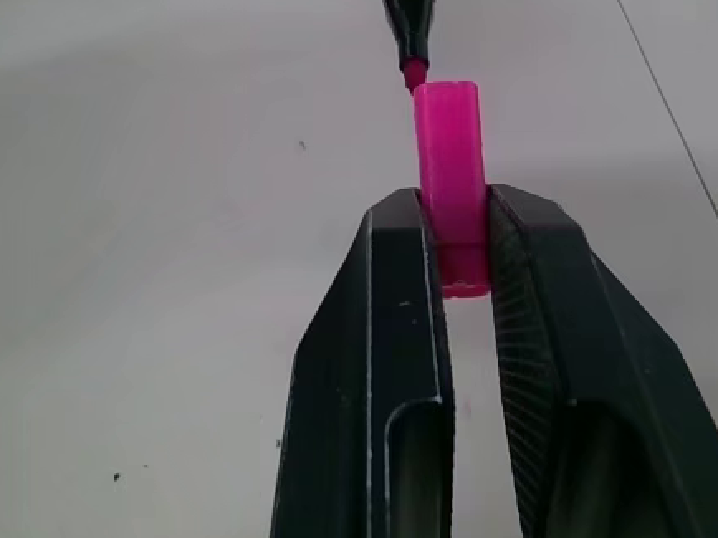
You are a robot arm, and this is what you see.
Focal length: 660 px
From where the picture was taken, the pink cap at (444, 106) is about 10 cm away.
